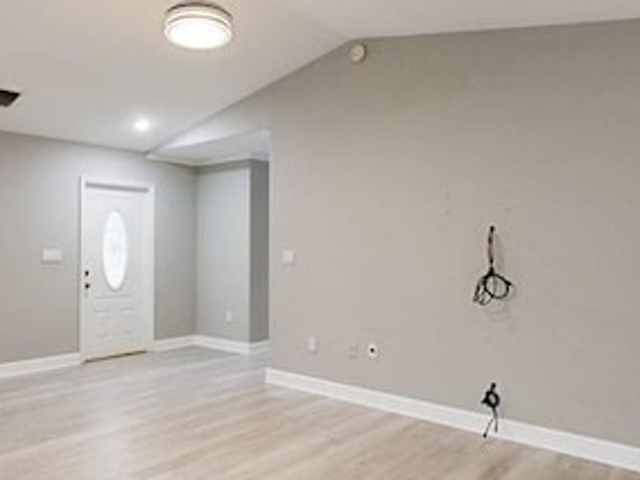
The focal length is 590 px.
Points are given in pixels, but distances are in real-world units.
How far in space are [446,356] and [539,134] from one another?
1676 mm

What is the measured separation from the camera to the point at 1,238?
17.3ft

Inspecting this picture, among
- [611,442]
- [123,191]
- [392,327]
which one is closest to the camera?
[611,442]

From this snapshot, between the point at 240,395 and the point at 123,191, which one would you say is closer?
the point at 240,395

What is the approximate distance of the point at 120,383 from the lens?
17.2 feet

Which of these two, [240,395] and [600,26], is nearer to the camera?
[600,26]

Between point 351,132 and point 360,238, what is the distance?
893 millimetres

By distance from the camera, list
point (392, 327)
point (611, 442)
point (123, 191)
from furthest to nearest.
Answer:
point (123, 191), point (392, 327), point (611, 442)

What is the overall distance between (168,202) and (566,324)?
4.65 metres

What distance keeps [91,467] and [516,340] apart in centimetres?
290

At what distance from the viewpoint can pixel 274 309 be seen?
552cm

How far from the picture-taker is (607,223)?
3.99 metres

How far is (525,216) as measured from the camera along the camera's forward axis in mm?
4275

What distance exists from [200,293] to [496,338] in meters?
4.14

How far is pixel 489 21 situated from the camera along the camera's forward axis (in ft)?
13.7

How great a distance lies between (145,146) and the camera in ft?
21.2

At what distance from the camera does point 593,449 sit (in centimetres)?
399

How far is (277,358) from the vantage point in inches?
216

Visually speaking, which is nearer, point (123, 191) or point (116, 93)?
point (116, 93)

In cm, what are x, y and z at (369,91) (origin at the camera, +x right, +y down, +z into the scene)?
(36, -121, 495)

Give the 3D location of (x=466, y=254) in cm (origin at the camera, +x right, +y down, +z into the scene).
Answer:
(101, 11, 449)

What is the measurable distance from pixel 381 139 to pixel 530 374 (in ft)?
6.72

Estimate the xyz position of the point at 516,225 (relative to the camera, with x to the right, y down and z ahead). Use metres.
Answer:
(1.29, -0.10, 4.30)
